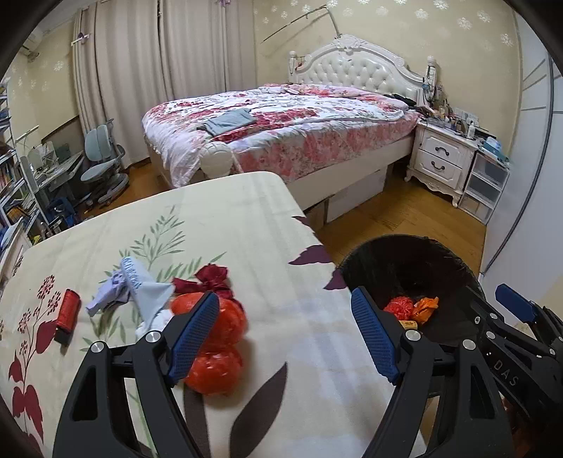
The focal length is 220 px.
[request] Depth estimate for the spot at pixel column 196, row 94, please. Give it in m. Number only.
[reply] 2.21
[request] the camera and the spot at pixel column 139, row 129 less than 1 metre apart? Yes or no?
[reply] no
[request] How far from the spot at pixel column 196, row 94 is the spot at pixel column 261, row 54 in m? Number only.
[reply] 1.21
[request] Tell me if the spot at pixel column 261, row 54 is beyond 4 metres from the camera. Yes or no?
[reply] no
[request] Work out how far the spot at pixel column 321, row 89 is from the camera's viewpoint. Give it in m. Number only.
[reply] 1.48
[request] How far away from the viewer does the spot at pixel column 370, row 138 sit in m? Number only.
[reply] 0.99
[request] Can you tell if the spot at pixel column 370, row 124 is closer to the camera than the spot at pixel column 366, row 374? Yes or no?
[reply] no
